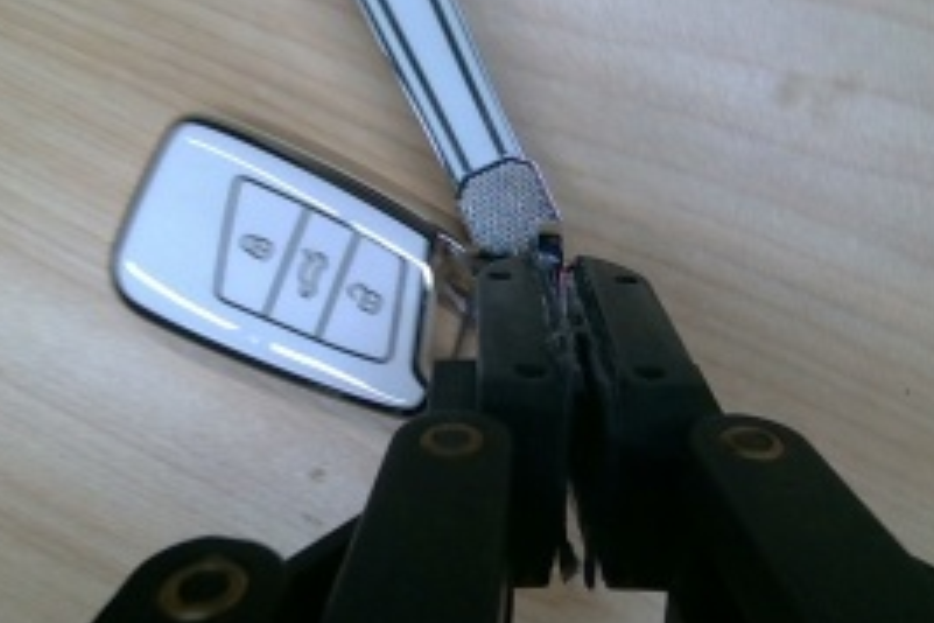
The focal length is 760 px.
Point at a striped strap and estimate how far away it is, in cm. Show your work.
Position in the image: (418, 15)
Edge pixels: (396, 68), (468, 33)
Apparent span = sqrt((468 - 396)^2 + (68 - 33)^2) = 80 px
True span: about 1.4 cm
Distance from the camera = focal length * true span / apparent span = 760 * 1.4 / 80 = 13.3 cm
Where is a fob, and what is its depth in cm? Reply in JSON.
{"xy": [278, 285], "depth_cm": 14.5}
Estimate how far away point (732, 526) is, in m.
0.064
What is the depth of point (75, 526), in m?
0.154
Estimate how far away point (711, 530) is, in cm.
6.9
